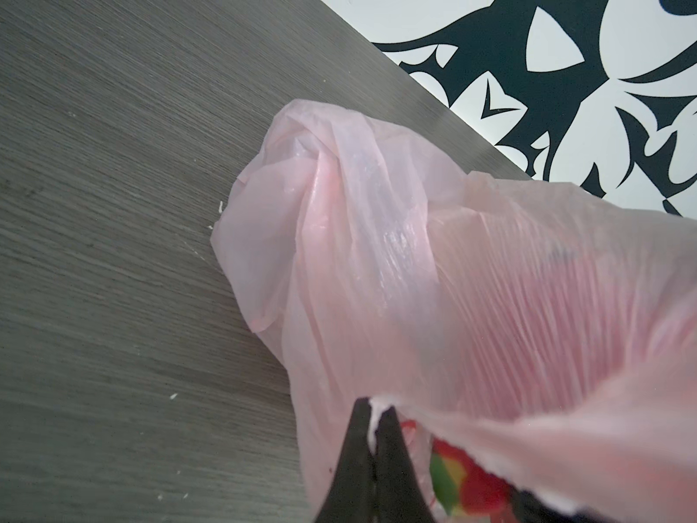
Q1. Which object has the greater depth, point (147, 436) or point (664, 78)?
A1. point (664, 78)

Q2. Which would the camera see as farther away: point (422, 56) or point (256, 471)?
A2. point (422, 56)

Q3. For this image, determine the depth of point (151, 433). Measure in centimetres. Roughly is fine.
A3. 16

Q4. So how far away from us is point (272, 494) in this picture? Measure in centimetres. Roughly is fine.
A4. 17

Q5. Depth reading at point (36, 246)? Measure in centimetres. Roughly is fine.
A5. 16

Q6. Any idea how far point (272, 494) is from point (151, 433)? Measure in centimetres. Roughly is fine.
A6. 7

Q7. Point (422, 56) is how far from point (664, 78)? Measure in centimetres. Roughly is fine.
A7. 41

